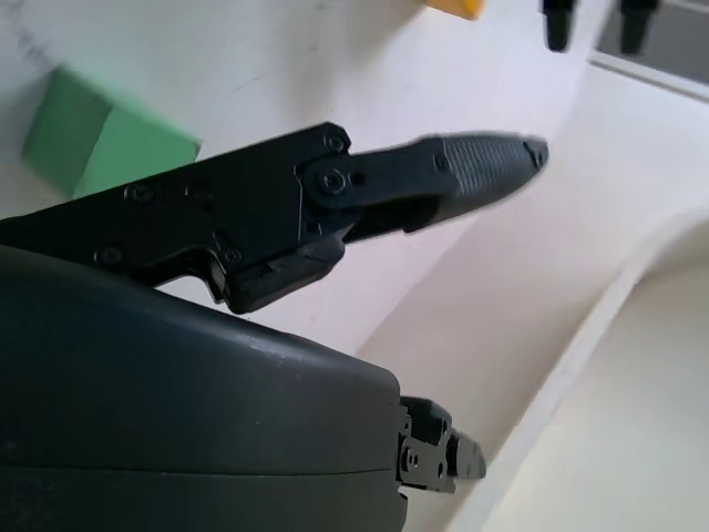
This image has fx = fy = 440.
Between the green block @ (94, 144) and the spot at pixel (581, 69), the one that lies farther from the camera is the spot at pixel (581, 69).
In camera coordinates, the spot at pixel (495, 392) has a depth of 30.3 in.
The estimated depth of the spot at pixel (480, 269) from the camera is 33.6 in.
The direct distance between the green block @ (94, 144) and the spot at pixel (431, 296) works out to 27.9 in.
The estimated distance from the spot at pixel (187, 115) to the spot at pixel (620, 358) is 31.7 in.
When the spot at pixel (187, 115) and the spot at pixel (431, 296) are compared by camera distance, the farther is the spot at pixel (431, 296).
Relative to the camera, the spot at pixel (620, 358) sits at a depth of 30.4 in.
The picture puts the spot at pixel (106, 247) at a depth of 2.9 in.
